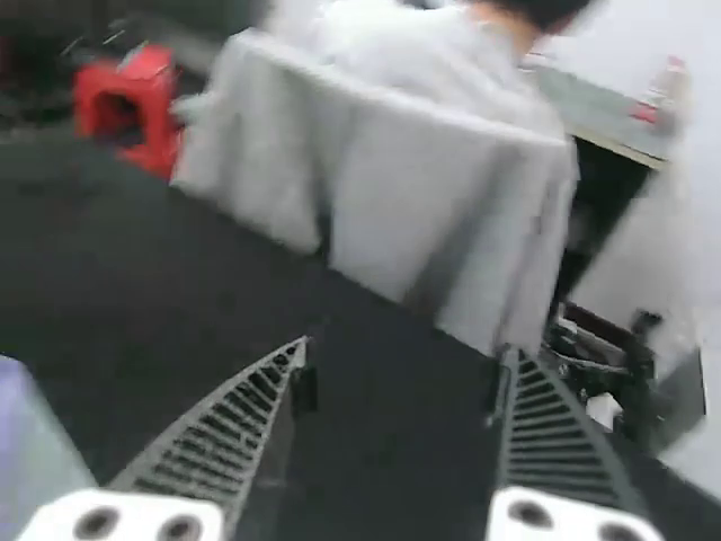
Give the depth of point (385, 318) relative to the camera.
about 0.598 m
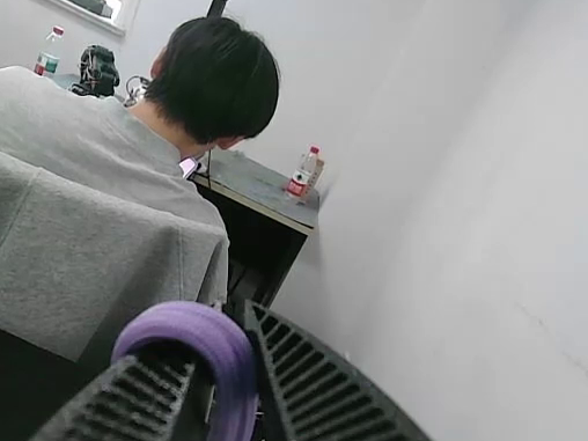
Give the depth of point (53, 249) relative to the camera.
about 0.627 m
